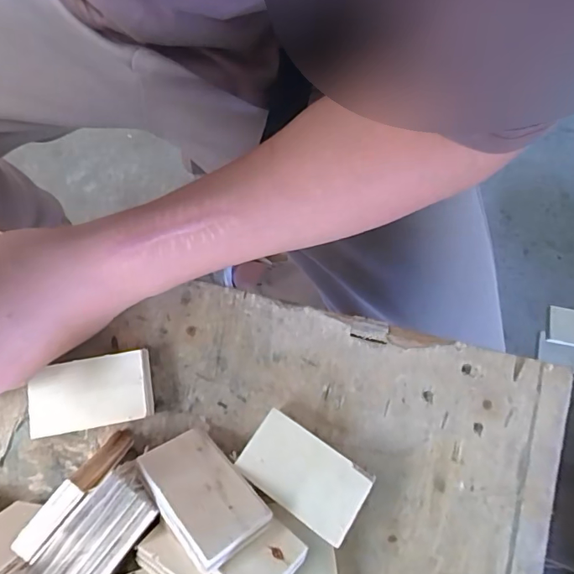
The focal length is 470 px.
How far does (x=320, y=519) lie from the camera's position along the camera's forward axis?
0.855ft

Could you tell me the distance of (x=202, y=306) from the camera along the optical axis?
1.022 ft

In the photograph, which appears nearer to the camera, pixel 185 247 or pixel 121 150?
pixel 185 247

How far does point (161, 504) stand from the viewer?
0.844 ft

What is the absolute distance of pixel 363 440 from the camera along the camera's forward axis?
296mm

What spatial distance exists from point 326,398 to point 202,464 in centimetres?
8.3

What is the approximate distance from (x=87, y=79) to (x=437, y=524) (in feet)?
1.476

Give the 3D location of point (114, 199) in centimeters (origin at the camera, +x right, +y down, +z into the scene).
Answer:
(-36.8, -18.9, 101.8)

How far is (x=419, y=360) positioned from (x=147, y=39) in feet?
1.004

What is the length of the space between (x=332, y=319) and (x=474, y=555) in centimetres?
16.3

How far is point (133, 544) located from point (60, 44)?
0.396 metres

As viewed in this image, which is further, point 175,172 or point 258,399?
point 175,172

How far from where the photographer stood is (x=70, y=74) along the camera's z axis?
0.425 meters

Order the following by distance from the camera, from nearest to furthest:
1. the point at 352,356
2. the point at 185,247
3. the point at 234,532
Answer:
1. the point at 234,532
2. the point at 185,247
3. the point at 352,356

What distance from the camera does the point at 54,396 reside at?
0.294 metres

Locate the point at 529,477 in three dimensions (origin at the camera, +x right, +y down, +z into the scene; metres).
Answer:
(0.148, 0.115, 0.285)

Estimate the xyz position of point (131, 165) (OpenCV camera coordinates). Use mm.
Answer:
(-340, -267, 1037)

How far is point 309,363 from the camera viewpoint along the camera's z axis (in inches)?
11.95

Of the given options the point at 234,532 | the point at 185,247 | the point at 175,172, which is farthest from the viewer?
the point at 175,172

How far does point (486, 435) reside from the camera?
0.290m

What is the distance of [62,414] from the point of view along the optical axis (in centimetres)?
29.3

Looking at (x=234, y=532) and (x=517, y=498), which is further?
(x=517, y=498)

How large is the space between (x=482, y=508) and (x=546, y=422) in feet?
0.213
